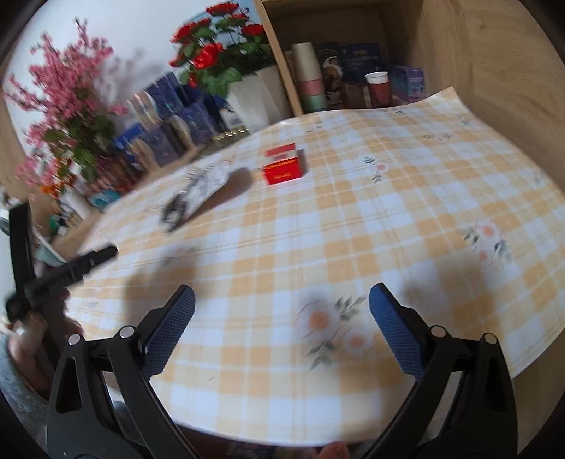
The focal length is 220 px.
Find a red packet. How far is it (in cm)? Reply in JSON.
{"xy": [281, 160], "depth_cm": 34.0}
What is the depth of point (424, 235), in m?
0.194
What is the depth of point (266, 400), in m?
0.135
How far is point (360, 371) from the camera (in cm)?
13.2
